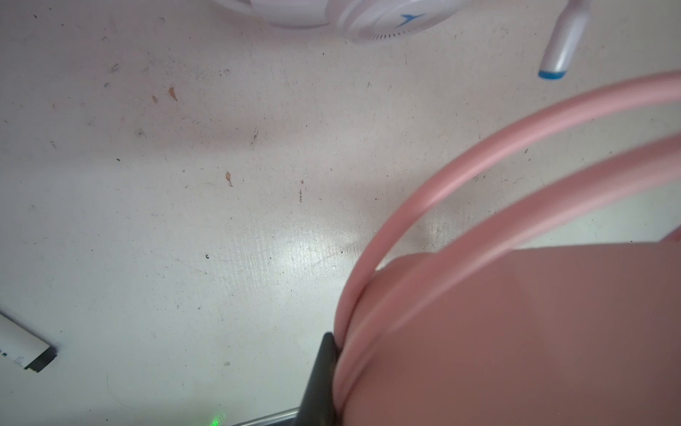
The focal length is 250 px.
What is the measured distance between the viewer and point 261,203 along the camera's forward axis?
0.660 feet

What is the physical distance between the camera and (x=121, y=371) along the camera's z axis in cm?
21.8

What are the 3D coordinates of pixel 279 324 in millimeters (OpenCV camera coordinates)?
(-58, 98, 235)

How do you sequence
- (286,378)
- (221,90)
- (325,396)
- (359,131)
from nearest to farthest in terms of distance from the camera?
(325,396) → (221,90) → (359,131) → (286,378)

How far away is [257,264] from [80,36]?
18.2 cm

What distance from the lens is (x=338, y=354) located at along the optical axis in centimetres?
8.1

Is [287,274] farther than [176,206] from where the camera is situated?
Yes

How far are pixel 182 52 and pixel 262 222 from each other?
123 millimetres

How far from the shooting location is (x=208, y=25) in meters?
0.163

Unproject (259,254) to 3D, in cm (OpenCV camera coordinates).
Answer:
(-7.0, 3.3, 21.2)

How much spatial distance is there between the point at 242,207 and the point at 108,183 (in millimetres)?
93

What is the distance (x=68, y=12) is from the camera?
0.486 feet

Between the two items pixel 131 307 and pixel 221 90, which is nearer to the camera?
pixel 221 90

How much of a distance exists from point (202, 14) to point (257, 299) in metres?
0.206

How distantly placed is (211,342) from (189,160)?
15.3 cm

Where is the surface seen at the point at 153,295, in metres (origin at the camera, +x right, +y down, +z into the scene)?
(-0.155, 0.064, 0.205)

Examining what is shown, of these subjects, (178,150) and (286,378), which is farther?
(286,378)

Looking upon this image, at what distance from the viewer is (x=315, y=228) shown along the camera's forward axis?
0.216 m

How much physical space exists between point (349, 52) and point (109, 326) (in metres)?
0.283

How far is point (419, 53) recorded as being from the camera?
0.632 feet

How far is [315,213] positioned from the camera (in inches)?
8.34

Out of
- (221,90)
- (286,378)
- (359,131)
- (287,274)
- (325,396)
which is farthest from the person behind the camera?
(286,378)

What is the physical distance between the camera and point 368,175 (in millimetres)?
212
